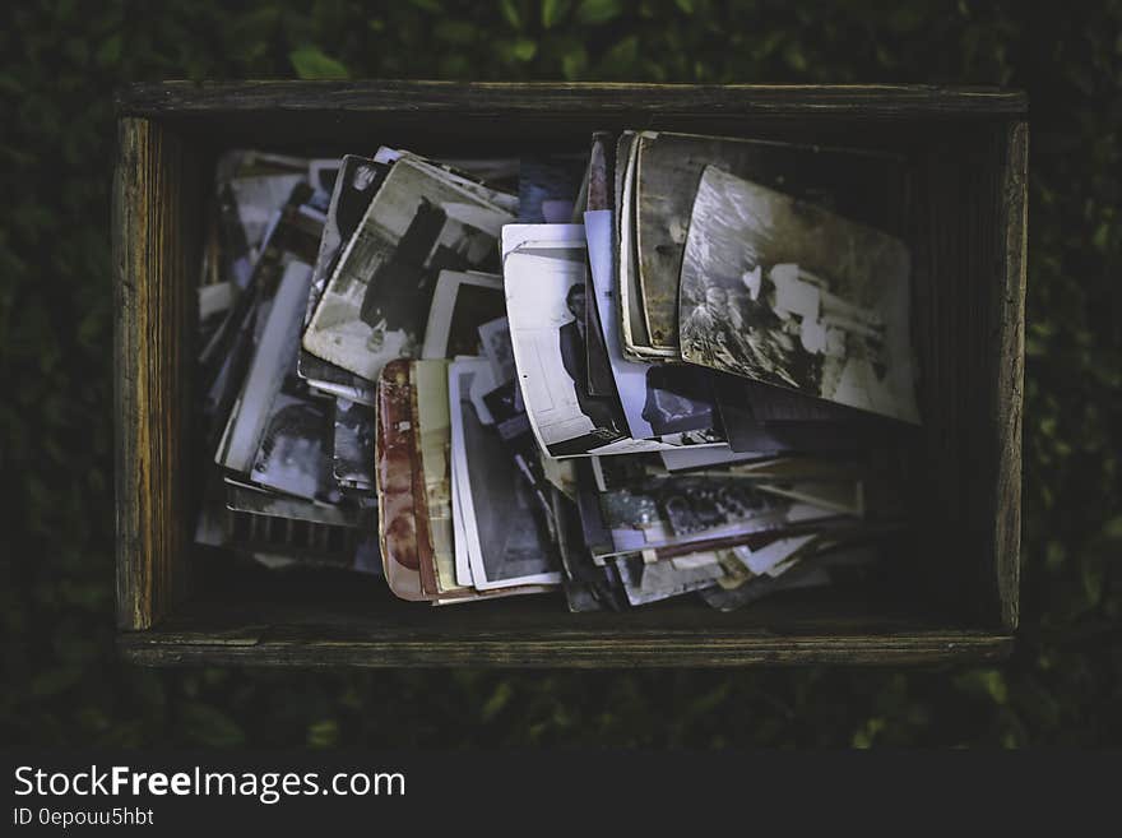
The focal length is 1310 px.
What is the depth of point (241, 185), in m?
0.642
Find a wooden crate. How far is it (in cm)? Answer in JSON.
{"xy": [483, 120], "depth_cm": 58.0}
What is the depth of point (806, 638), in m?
0.569
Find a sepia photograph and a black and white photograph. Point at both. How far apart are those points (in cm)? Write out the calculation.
Sepia photograph: at (797, 299), depth ≈ 59.6 cm
Black and white photograph: at (751, 162), depth ≈ 59.9 cm
Gap across the image ≈ 6.6 cm
Depth gap = 59.9 - 59.6 = 0.3 cm
Total distance = √(gap across the image² + depth gap²) = √(6.6² + 0.3²) = 6.6 cm
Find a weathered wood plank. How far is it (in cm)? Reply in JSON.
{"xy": [576, 100], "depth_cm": 56.0}
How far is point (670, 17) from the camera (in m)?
0.686
